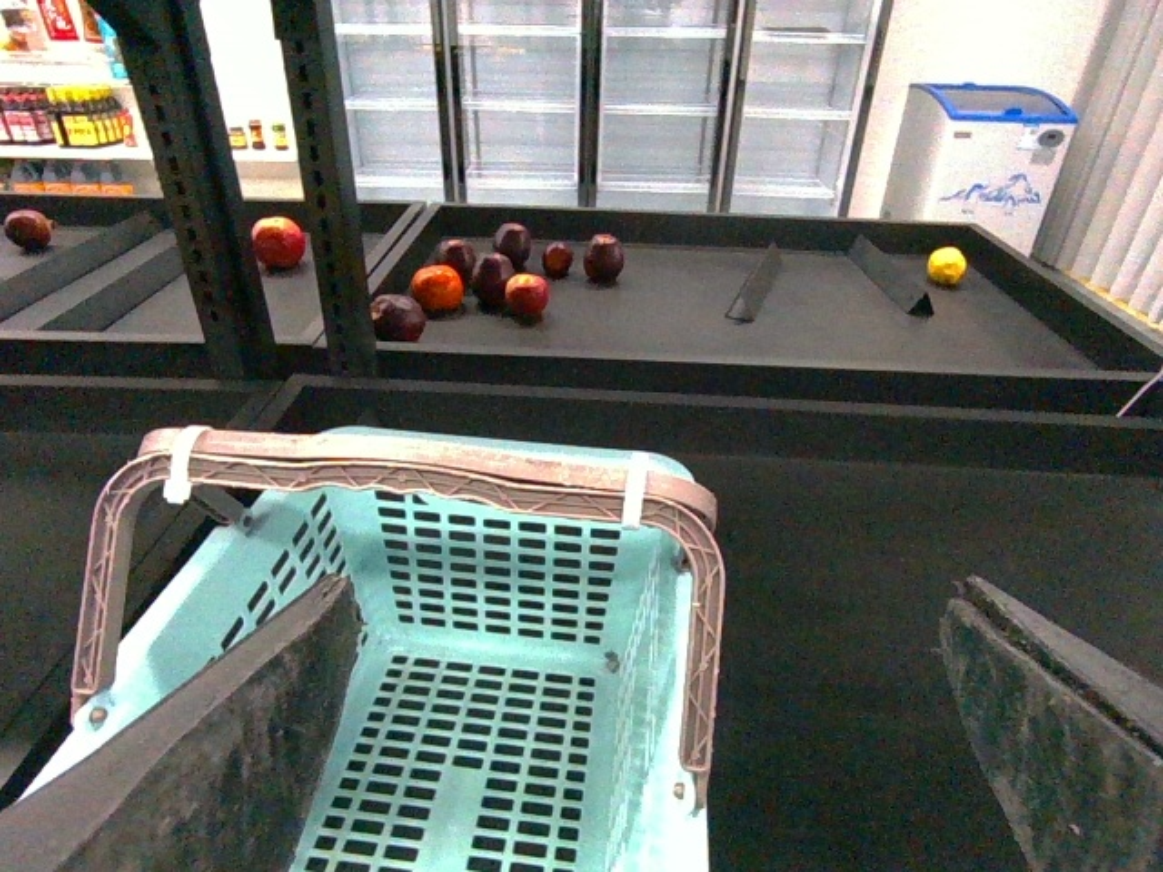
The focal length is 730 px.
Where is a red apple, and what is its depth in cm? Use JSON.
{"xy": [527, 291], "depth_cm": 119.8}
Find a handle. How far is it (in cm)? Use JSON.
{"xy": [257, 462], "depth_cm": 32.8}
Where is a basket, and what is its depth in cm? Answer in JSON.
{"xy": [527, 722], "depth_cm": 54.7}
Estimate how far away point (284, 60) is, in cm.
68.7
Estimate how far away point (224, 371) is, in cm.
88.5
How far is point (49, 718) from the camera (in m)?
0.463
